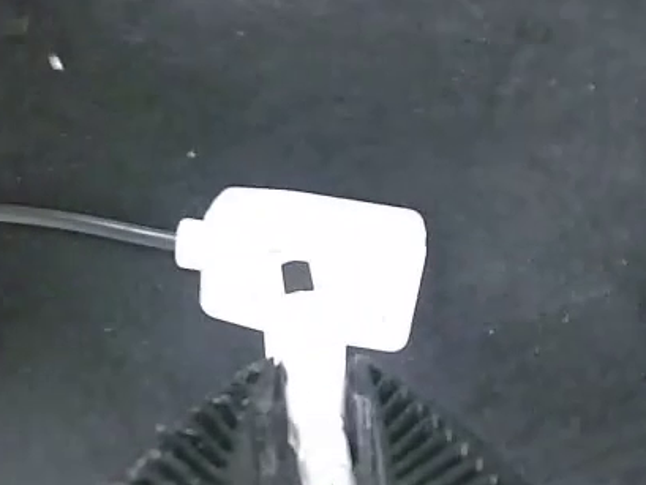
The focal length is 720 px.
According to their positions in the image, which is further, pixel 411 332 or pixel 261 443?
pixel 411 332

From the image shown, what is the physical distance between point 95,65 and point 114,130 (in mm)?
14

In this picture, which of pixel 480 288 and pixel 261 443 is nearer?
pixel 261 443

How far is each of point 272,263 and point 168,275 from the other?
3.7 centimetres

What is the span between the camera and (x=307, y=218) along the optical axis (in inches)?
6.11

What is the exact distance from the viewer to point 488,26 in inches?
6.05

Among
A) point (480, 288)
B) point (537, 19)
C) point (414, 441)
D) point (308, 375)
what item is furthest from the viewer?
point (480, 288)

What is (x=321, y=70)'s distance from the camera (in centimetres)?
15.9

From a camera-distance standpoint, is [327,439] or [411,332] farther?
[411,332]

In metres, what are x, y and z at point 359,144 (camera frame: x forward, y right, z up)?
(0.165, 0.008, 0.022)

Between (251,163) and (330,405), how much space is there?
66 millimetres

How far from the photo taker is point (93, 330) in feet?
0.612

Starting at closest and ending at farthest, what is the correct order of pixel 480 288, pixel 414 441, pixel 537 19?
pixel 414 441, pixel 537 19, pixel 480 288

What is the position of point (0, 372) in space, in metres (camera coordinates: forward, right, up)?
(0.193, -0.085, -0.035)

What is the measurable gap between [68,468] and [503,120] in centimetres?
15.1

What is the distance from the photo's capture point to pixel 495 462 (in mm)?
99

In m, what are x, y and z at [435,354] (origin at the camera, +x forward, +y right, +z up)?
(0.184, 0.029, -0.029)

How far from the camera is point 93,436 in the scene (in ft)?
0.654

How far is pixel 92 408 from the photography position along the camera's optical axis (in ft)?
0.642

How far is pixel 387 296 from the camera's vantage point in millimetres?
160

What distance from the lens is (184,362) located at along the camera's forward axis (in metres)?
0.189

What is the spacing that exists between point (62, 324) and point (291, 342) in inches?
3.20
